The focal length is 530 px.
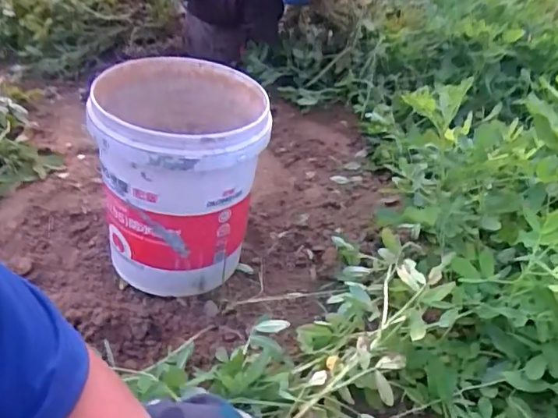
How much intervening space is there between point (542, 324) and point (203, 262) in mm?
582

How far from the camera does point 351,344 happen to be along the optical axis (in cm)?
93.6

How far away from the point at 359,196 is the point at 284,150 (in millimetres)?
300

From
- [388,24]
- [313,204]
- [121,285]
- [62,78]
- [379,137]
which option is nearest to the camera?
[121,285]

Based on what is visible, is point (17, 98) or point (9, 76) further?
point (9, 76)

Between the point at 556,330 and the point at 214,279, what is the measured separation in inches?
23.68

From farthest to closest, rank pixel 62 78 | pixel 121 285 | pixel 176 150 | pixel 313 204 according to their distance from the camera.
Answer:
pixel 62 78 → pixel 313 204 → pixel 121 285 → pixel 176 150

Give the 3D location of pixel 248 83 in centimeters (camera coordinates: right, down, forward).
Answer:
(-6.1, -25.8, 108.6)

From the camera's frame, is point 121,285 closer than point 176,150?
No

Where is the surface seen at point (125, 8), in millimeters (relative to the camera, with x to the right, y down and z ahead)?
(-633, -826, 2182)

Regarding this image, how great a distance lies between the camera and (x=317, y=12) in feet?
5.618

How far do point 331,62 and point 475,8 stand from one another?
1.401 ft

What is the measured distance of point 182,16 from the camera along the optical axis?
2728mm

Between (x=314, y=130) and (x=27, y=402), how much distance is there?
141.0 centimetres

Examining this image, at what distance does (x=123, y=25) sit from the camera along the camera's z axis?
7.353 ft

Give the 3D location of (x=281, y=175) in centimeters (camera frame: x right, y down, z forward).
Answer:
(0.7, -9.3, 145.6)

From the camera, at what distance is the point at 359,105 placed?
5.348ft

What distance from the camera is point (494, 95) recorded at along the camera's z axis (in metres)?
1.425

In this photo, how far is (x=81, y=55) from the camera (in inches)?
75.75

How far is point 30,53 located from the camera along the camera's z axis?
2039 millimetres

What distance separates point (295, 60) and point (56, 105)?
81.3 cm

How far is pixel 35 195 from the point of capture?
53.87 inches

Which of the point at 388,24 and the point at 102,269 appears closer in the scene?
the point at 102,269
